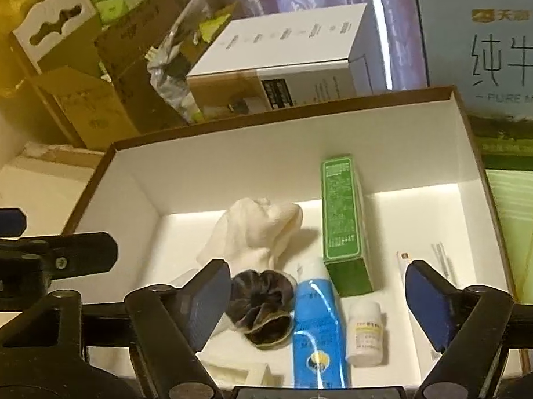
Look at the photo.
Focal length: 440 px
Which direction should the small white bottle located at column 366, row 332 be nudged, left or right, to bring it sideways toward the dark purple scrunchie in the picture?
left
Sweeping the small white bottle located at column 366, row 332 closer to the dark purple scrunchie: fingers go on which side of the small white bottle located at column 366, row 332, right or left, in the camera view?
right
